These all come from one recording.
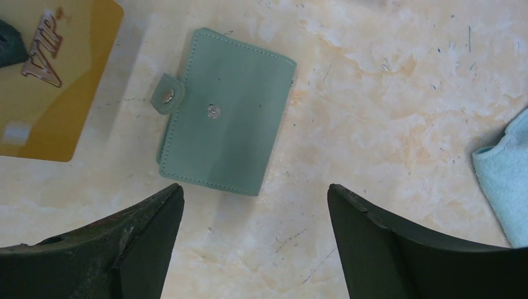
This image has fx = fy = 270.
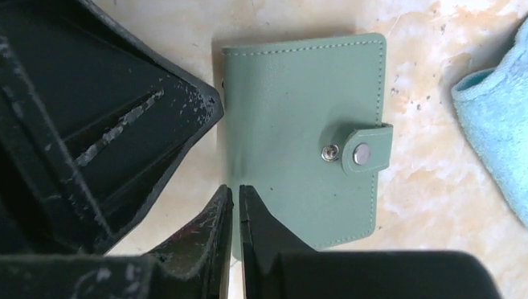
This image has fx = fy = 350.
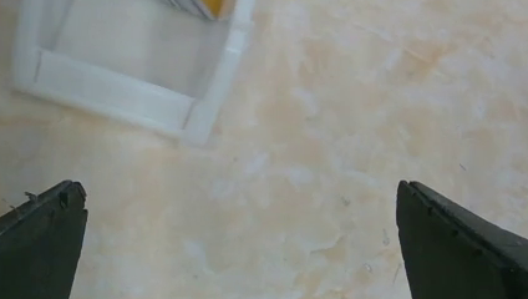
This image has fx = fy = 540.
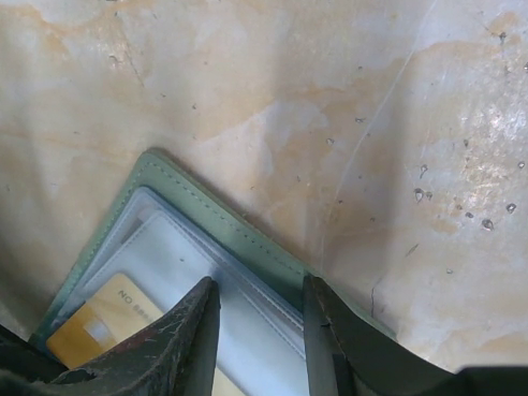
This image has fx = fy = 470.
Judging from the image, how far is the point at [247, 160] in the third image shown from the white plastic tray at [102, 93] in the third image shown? They're about 0.108 metres apart.
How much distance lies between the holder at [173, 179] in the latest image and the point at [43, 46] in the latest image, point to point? approx 0.055 metres
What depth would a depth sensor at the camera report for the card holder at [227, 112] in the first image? Approximately 0.188 metres.
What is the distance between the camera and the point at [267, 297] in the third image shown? Somewhere near 0.344 metres.
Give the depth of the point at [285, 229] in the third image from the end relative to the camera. The depth is 0.097 metres.
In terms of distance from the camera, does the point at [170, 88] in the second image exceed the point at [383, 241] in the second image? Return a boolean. False
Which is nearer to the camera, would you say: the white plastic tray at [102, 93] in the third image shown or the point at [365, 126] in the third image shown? The closer one is the white plastic tray at [102, 93] in the third image shown.
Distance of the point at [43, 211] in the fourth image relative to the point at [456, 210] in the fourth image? They're about 0.139 metres apart.
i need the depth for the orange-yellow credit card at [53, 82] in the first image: Around 0.119 metres.
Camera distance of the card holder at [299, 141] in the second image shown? Around 0.158 metres.
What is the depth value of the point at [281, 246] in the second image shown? The camera is 0.083 metres from the point at [281, 246] in the second image shown.
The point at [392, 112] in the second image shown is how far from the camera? I'd say 0.193 metres.
